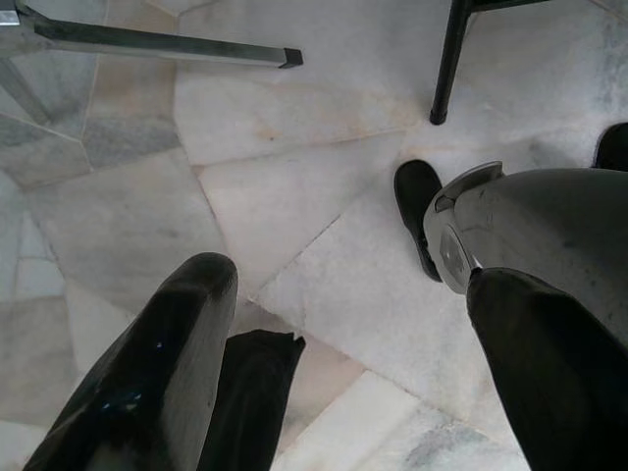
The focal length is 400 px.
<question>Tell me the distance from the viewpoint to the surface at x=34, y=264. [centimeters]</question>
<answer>73.0 centimeters.</answer>
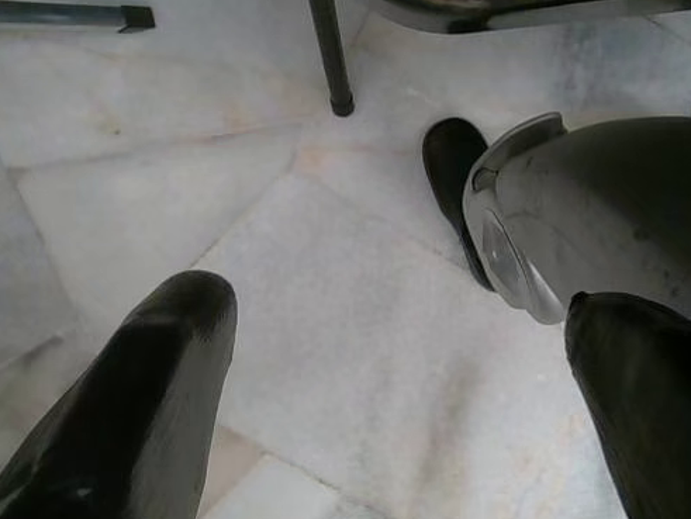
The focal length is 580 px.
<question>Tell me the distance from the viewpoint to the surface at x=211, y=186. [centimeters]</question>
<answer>63.8 centimeters.</answer>
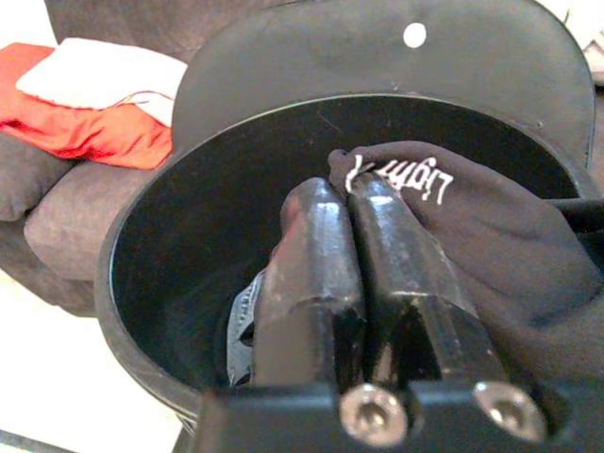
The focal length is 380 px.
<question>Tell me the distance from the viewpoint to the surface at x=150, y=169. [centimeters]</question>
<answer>81.4 centimeters.</answer>
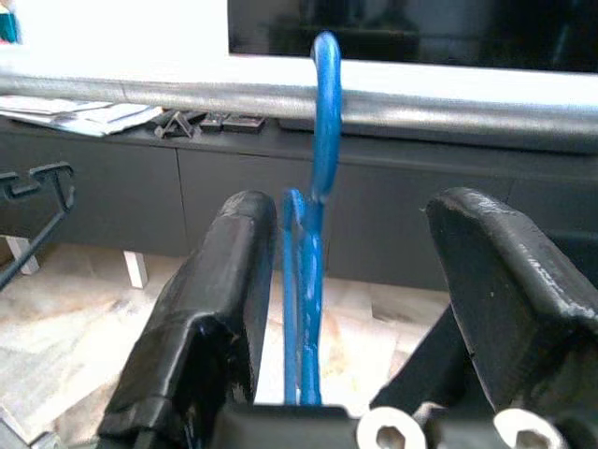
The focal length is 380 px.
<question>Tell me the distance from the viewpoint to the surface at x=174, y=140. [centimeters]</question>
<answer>89.3 centimeters.</answer>
